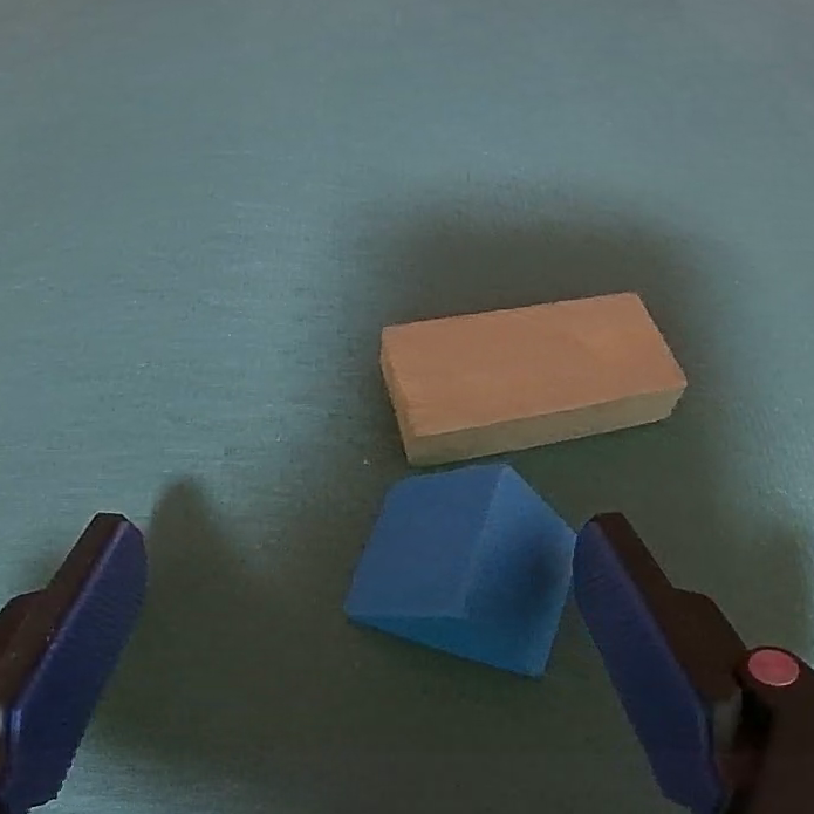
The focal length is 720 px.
Input: the tan wooden block @ (492, 382), width
Output: Around 2.9 cm
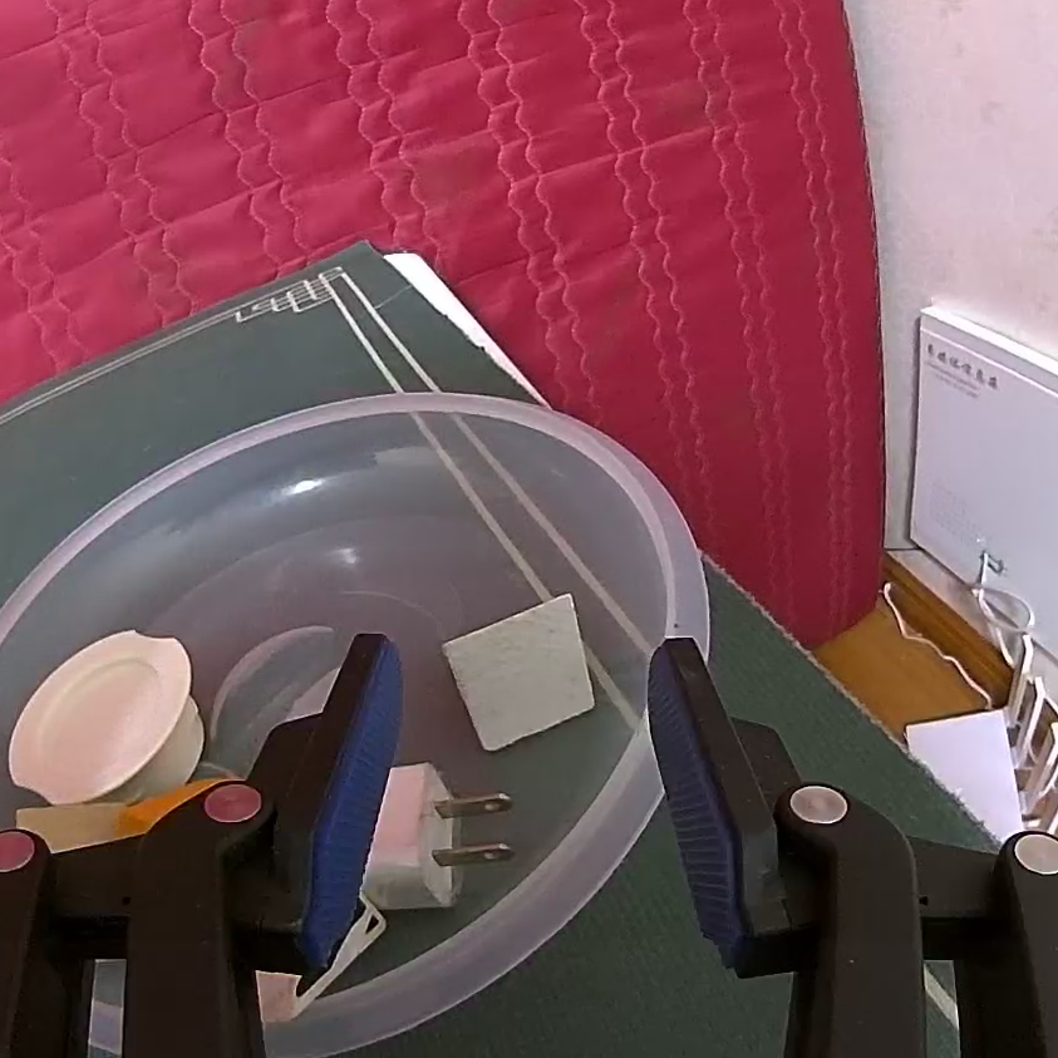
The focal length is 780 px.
Input: the white block @ (520, 672), width
Output: Around 2.9 cm
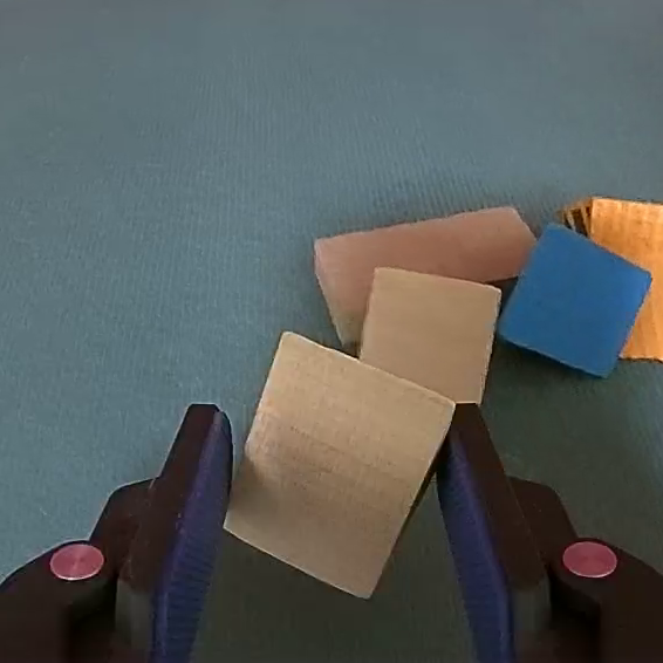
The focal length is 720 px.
Input: the tan block @ (344, 439), width
Output: Around 2.9 cm
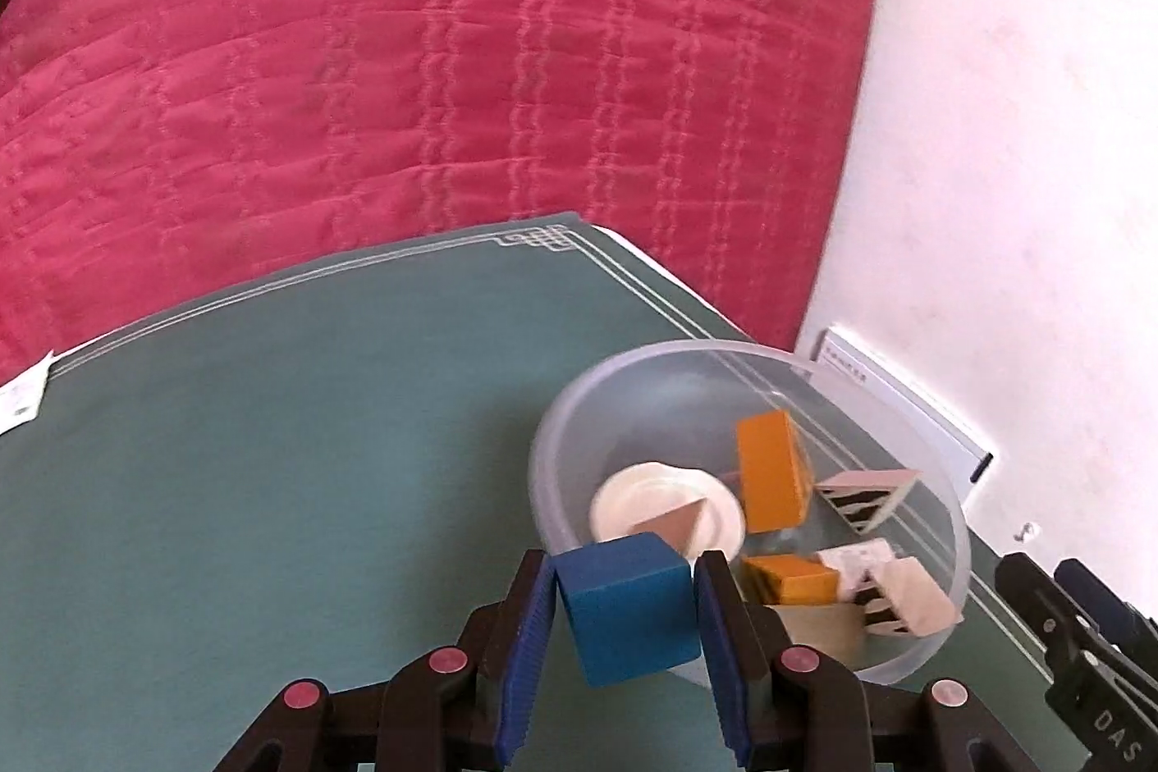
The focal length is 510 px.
Input: the orange block @ (773, 464), width
Output: Around 3.5 cm
